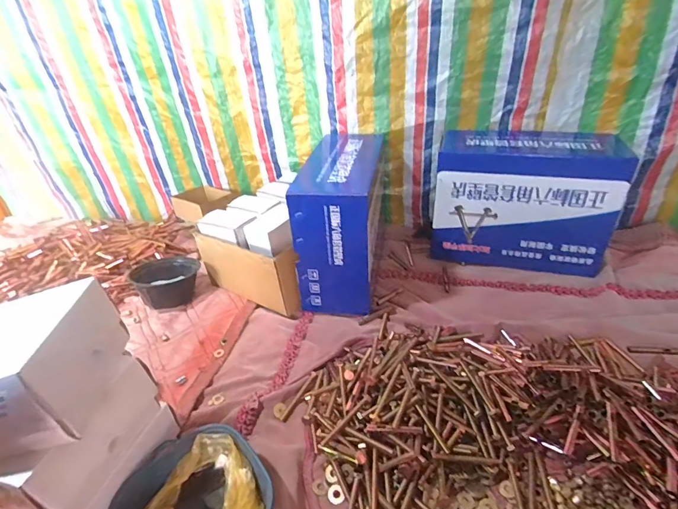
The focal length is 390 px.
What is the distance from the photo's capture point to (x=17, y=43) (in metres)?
1.120

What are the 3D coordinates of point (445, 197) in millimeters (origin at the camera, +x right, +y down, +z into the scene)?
(261, -139, 949)

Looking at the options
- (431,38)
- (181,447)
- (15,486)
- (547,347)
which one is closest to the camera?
(15,486)

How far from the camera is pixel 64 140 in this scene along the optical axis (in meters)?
1.291

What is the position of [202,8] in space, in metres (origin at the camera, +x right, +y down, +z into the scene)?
(-0.335, -0.605, 0.956)

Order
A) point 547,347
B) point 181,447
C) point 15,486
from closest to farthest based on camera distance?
point 15,486 → point 181,447 → point 547,347

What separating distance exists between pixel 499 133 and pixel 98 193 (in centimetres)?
133.8

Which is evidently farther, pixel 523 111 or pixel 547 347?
pixel 523 111

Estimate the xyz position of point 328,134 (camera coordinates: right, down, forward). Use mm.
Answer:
(-30, -332, 1077)

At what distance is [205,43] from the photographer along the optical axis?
100.2cm

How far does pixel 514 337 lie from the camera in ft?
2.584

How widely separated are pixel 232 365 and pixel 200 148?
0.718 metres

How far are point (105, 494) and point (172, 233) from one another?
0.874 m

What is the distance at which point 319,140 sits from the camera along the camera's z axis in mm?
1101

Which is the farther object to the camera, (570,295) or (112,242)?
(112,242)

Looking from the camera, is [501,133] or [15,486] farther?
[501,133]

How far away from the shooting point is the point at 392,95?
99.9cm

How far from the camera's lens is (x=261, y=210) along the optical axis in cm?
94.1

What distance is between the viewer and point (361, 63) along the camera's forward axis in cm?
95.8

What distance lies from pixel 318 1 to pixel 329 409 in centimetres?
88.0

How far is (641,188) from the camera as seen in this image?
3.363 feet

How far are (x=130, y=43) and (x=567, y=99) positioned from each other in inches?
44.85

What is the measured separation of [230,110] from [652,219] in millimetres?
1199
